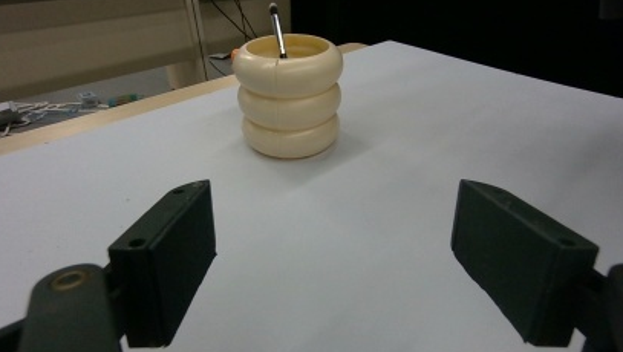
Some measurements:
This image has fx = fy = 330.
* **measured depth of the spot at x=239, y=216 (cm):** 26.6
* **sensor-to-spot at x=438, y=155 distance (cm):** 33.5
* **the spot at x=438, y=155 to the spot at x=9, y=290 straight line (cm):** 35.9
* **nearer to lens (the spot at x=13, y=241 / the spot at x=395, y=32):** spot at x=13, y=241
* **closest to lens, the spot at x=9, y=290 or the spot at x=57, y=121:** spot at x=9, y=290
* **depth of the spot at x=409, y=337 (cm):** 18.8
